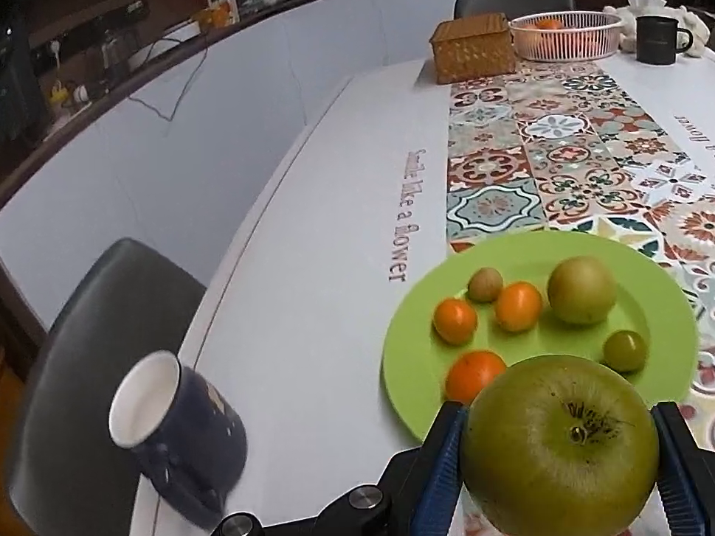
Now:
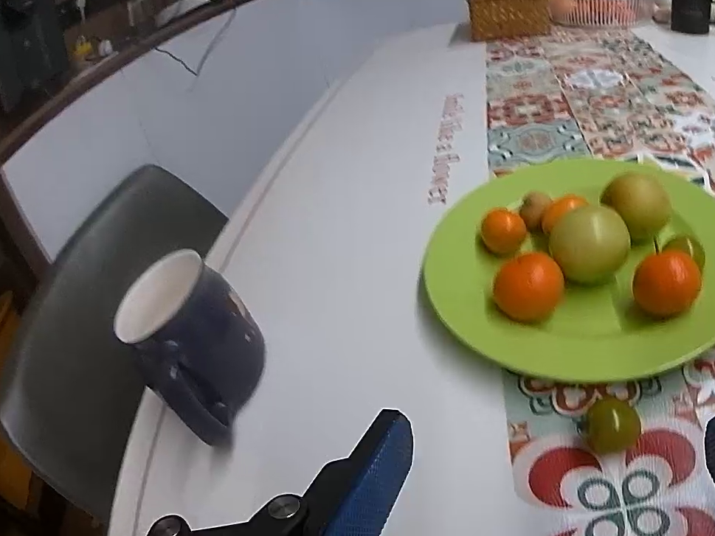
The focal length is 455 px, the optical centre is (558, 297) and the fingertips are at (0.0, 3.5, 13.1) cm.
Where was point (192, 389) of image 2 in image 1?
[184, 484]
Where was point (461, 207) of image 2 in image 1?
[417, 291]
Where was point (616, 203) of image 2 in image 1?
[562, 291]
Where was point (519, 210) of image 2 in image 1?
[471, 296]
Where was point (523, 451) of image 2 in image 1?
out of view
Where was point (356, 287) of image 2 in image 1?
[323, 373]
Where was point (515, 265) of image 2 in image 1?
[463, 366]
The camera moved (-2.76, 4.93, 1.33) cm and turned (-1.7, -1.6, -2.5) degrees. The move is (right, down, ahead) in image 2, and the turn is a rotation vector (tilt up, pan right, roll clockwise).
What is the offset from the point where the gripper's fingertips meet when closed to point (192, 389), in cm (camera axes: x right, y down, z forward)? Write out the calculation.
In image 1: (184, 484)
Lens distortion: too large to triangulate
Estimated depth ≈ 18.6 cm
Right of the camera ≈ -20.2 cm
Down from the camera ≈ 5.1 cm
Offset = (right, down, depth) - fingertips = (-20.2, 5.1, 18.6) - (0.0, 3.5, 13.1) = (-20.2, 1.6, 5.5) cm
Is that point where the fingertips would close? no
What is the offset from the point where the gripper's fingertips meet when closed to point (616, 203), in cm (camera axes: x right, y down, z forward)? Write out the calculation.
In image 1: (562, 291)
Lens distortion: small
With the camera's turn undone = (562, 291) rotated by (1.7, 1.6, 2.5) degrees = (575, 278)
Shift in y = 278 - 203 = 75 px
Pixels from centre = 278 - 297 = -19 px
Depth = (focal length · move down - pixels from centre · move ahead) / shift = (455 · 4.93 - (-19) · 1.33) / 75 = (2243.15 - (-25.27)) / 75 = 2268.42 / 75 = 30.2 cm
Right of the camera = (x - centre x) · depth / focal length = (616 - 558) · 30.2 / 455 = 3.8 cm
Down from the camera = (y - centre y) · depth / focal length = (203 - 297) · 30.2 / 455 = -6.2 cm
Offset = (right, down, depth) - fingertips = (3.8, -6.2, 30.2) - (0.0, 3.5, 13.1) = (3.8, -9.7, 17.1) cm
Is that point where the fingertips would close? no
